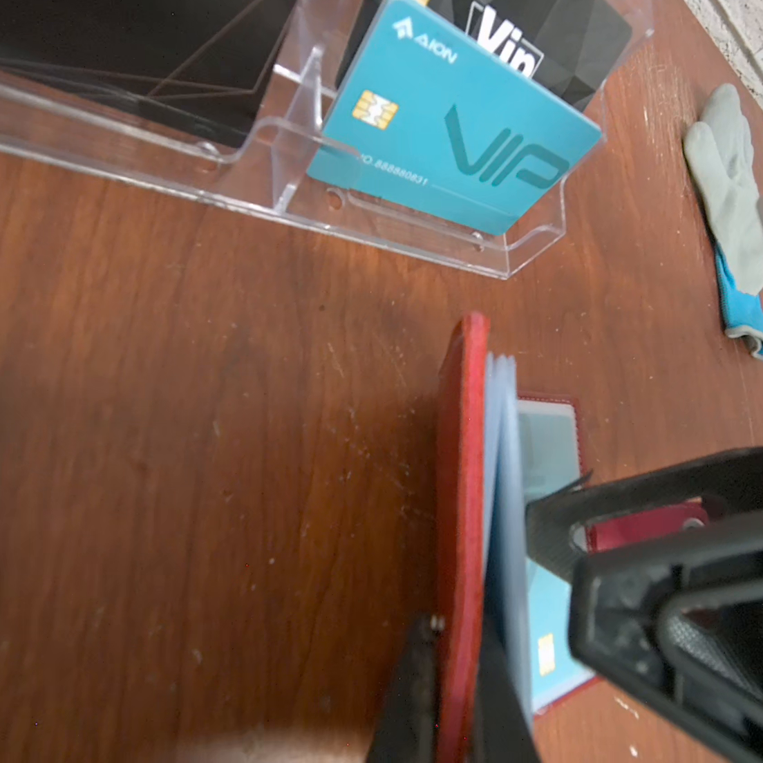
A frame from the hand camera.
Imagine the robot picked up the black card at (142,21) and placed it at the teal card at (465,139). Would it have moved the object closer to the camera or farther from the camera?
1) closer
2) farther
2
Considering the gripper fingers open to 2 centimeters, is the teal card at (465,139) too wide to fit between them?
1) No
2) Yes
2
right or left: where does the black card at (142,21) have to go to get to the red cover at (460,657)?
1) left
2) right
2
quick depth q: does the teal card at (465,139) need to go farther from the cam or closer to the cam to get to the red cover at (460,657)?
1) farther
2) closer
2
